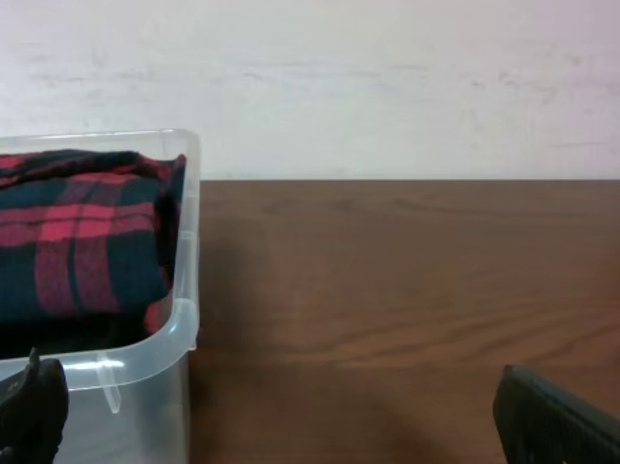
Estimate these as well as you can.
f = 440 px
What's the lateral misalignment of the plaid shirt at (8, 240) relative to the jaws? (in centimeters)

left: 11.3 cm

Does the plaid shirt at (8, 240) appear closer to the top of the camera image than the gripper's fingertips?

yes

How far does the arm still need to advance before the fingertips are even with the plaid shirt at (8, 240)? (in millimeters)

90 mm

